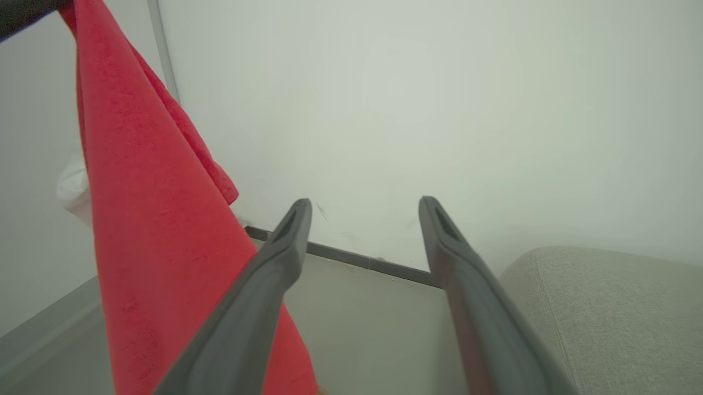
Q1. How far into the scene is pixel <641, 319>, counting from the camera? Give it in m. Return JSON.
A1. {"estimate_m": 0.304}

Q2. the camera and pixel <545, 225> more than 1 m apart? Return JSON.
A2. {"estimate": false}

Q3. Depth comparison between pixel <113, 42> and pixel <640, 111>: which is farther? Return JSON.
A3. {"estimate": "pixel <640, 111>"}

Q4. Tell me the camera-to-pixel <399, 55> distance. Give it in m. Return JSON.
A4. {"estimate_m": 0.587}

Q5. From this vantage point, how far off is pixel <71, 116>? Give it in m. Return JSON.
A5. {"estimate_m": 0.636}

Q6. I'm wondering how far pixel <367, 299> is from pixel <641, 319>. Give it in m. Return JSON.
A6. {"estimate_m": 0.618}

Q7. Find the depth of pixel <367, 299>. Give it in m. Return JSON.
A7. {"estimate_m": 0.832}

